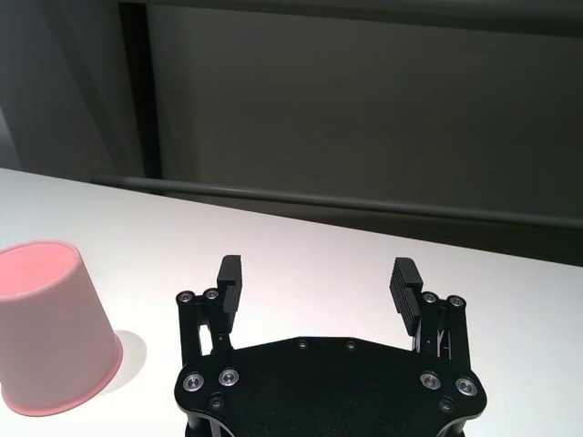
Measured from the camera, the surface at <411, 340> is 11 inches away.
The z-distance from the camera to the surface at <154, 394> is 9 inches.
Along the camera's viewing axis, the surface at <50, 192> is 17 inches out.
Weighing the surface at <300, 360> against the surface at <404, 96> for camera distance, the nearer is the surface at <300, 360>.
When the surface at <371, 335> and the surface at <102, 34> are compared by distance to the camera, the closer is the surface at <371, 335>.
From the surface at <300, 360> to the surface at <411, 340> it is 7 inches.
The straight-line distance between the surface at <371, 335> and the surface at <154, 394> is 6 inches.
